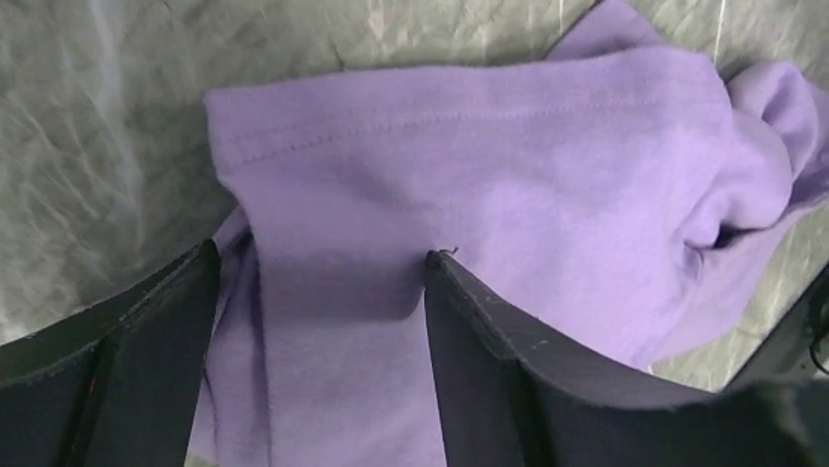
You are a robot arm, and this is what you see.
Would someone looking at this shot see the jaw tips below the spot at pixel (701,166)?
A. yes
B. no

A. yes

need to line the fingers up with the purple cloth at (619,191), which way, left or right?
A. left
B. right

B. right

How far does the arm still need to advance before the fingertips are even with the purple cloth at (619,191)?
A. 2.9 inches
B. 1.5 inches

B. 1.5 inches

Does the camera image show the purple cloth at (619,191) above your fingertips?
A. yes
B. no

A. yes

